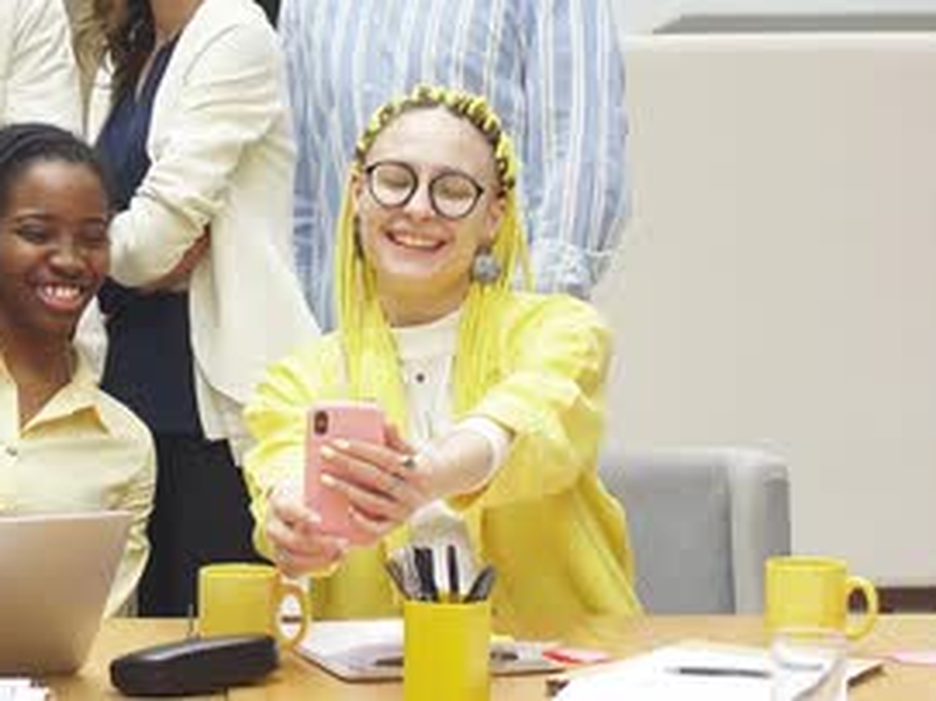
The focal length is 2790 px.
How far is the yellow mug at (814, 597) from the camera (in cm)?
249.6
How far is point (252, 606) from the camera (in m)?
2.564
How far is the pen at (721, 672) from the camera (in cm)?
244.1
